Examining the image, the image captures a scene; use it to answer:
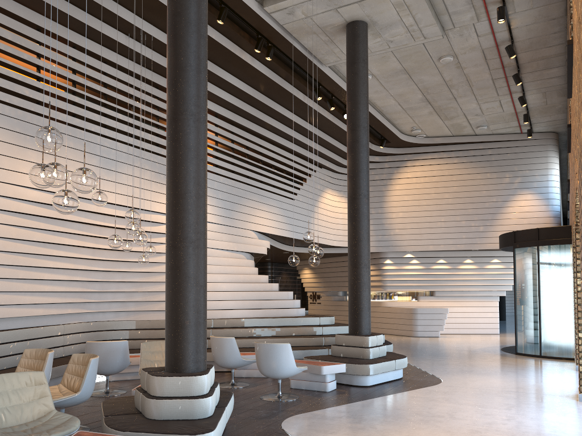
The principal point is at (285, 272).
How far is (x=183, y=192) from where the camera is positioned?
446cm

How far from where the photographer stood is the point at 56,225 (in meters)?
7.44

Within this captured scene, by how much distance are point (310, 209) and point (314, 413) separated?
9305 millimetres

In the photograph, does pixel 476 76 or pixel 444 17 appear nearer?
pixel 444 17

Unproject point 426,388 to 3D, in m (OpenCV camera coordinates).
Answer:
(2.08, 1.71, 7.37)

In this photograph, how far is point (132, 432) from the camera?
3.87m

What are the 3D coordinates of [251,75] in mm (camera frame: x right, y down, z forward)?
(-674, -3945, 10028)

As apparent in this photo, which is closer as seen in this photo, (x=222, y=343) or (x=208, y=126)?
(x=222, y=343)

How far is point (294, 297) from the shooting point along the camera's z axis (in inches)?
827

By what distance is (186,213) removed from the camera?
4.46 meters

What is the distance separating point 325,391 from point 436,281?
1045 centimetres

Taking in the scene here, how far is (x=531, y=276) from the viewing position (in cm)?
1088

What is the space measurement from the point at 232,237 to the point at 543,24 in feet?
23.4

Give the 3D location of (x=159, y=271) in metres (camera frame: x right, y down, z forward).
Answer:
(-2.34, -0.01, 9.35)

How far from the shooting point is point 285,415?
579cm

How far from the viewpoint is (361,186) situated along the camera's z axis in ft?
27.4

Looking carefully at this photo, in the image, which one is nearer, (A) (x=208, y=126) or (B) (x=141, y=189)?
(B) (x=141, y=189)

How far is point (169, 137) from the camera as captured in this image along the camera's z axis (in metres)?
4.54

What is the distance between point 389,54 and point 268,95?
2.70 metres

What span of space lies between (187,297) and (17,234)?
379cm

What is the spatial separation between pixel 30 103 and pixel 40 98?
191mm

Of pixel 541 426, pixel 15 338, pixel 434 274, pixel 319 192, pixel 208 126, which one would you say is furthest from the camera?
pixel 434 274

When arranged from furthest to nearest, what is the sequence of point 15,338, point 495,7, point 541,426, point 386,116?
point 386,116 → point 495,7 → point 15,338 → point 541,426
